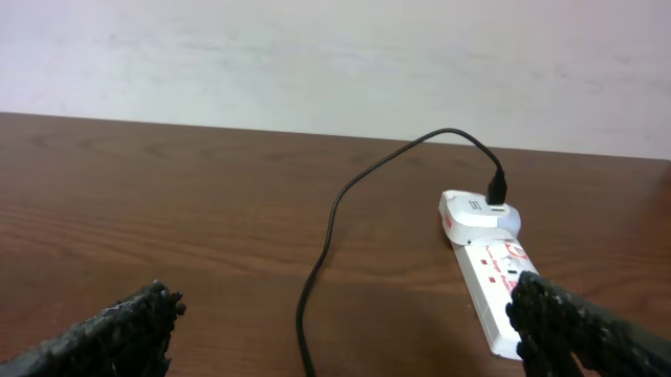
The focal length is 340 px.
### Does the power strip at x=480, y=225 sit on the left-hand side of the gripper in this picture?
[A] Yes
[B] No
[B] No

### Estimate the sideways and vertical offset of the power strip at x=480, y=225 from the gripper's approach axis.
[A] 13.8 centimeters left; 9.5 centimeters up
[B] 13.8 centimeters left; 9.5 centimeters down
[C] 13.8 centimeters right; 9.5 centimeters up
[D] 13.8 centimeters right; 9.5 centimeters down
[D] 13.8 centimeters right; 9.5 centimeters down

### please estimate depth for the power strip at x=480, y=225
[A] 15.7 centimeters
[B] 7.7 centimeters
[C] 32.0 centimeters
[C] 32.0 centimeters

